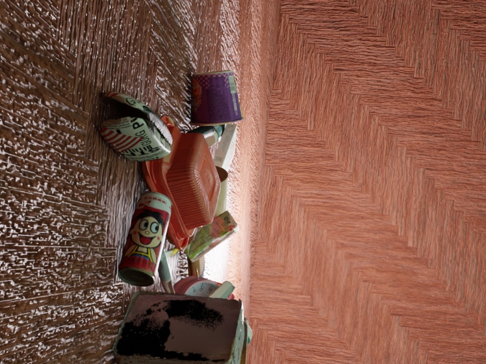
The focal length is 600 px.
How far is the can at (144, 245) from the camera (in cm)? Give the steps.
Endpoints: (157, 192), (133, 285)
Real span ≈ 13.9 cm
Span in the image = sqrt((157 - 133)^2 + (285 - 192)^2) = 96 px
Distance from the camera = focal length * real span / span in the image = 600 * 13.9 / 96 = 86.9 cm
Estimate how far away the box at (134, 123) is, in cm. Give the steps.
Endpoints: (99, 132), (170, 132)
Real span ≈ 9.1 cm
Span in the image = 170 - 99 = 71 px
Distance from the camera = focal length * real span / span in the image = 600 * 9.1 / 71 = 76.9 cm
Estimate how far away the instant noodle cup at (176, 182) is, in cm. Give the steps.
Endpoints: (162, 116), (205, 224)
Real span ≈ 19.1 cm
Span in the image = sqrt((205 - 162)^2 + (224 - 116)^2) = 116 px
Distance from the camera = focal length * real span / span in the image = 600 * 19.1 / 116 = 98.8 cm
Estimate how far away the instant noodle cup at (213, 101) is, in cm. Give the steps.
Endpoints: (216, 71), (216, 124)
Real span ≈ 10.5 cm
Span in the image = 124 - 71 = 53 px
Distance from the camera = focal length * real span / span in the image = 600 * 10.5 / 53 = 118.9 cm
